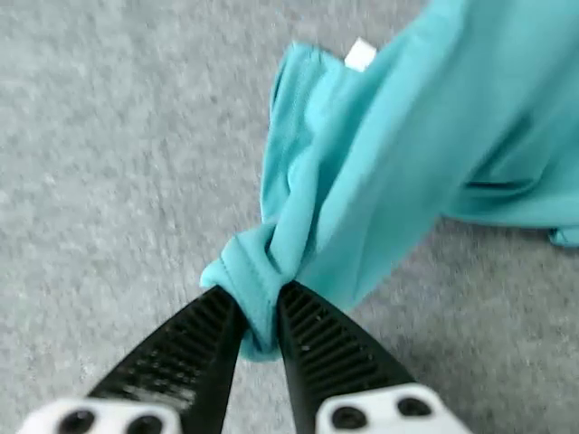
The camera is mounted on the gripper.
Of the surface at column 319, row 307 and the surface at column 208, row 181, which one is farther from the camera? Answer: the surface at column 208, row 181
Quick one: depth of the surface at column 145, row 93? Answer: 27.2 cm
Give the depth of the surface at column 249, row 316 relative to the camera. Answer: 12.1 cm
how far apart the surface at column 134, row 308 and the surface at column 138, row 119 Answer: 12.3 cm
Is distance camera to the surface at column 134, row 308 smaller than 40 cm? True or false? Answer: true
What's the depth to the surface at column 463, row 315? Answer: 23.8 cm
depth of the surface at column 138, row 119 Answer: 27.2 cm
